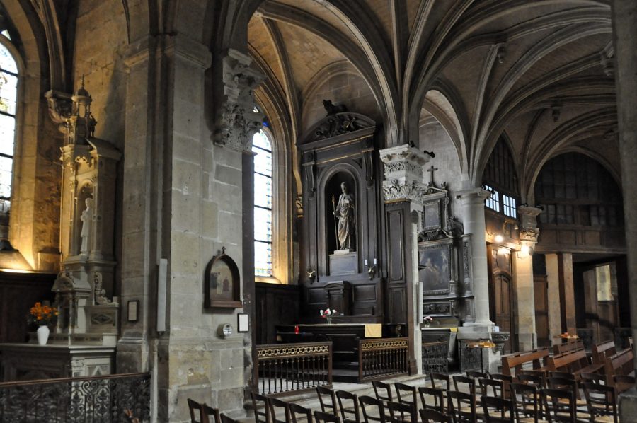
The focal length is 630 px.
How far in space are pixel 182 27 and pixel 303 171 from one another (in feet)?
27.7

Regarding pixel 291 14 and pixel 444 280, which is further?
pixel 444 280

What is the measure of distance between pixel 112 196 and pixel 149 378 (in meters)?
3.06

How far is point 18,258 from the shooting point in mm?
11312

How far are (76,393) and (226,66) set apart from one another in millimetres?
5480

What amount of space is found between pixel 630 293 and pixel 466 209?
16.6 m

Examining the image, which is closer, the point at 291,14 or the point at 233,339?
the point at 233,339

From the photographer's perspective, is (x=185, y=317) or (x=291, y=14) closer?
(x=185, y=317)

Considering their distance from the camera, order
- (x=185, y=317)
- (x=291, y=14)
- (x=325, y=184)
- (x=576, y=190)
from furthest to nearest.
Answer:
(x=576, y=190) → (x=325, y=184) → (x=291, y=14) → (x=185, y=317)

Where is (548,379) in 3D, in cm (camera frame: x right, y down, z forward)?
(310, 227, 853)

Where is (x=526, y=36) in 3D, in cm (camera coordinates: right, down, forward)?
(566, -476, 1717)

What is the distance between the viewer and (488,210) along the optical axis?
858 inches

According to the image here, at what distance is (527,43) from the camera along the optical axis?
57.4 ft

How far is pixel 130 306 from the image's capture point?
938cm

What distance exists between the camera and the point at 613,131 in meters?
25.3

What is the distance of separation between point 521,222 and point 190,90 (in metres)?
17.7

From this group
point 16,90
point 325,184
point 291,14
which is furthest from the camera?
point 325,184

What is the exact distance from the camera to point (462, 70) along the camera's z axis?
18.2m

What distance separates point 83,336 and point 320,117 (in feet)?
33.8

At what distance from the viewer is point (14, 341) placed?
1070 centimetres

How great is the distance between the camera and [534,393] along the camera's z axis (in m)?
7.77

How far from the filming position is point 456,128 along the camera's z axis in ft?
64.2

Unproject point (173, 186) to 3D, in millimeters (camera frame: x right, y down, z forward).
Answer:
(-2153, -372, 9359)
